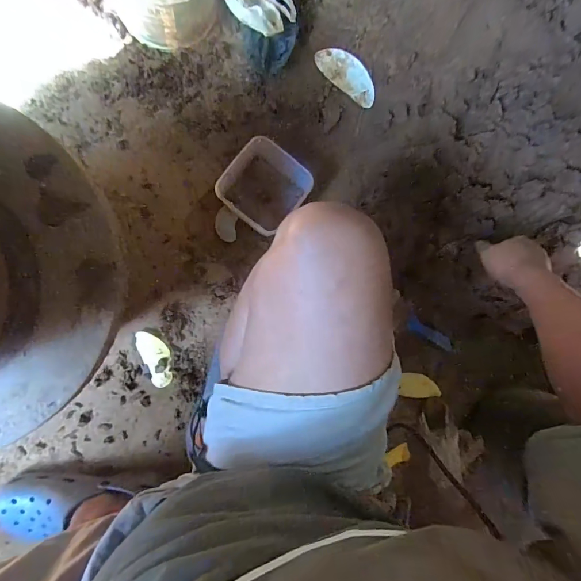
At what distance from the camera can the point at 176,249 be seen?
67.7 centimetres

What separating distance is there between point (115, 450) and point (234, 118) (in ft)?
2.148

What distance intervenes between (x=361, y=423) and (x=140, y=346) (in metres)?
0.467

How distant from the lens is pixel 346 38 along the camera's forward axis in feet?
2.328

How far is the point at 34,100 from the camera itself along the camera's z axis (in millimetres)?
621

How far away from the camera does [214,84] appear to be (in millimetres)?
674

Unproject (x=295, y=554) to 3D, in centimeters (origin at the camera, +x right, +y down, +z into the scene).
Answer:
(0.4, 17.8, 24.5)

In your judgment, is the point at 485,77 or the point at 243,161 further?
the point at 485,77

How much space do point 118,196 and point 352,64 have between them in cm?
50.6

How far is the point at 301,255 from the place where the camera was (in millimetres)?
334

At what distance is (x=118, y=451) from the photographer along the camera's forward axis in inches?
26.63

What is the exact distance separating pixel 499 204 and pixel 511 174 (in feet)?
0.182

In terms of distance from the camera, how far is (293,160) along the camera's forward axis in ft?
2.059

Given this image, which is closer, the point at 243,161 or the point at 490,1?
the point at 243,161

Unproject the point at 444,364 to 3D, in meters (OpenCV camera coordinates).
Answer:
(0.322, 0.156, 0.761)

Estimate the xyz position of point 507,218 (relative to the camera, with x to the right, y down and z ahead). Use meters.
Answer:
(0.381, -0.126, 0.639)

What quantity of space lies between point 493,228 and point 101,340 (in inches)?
25.32

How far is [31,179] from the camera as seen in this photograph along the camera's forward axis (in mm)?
383

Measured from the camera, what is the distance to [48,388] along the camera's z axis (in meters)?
0.400
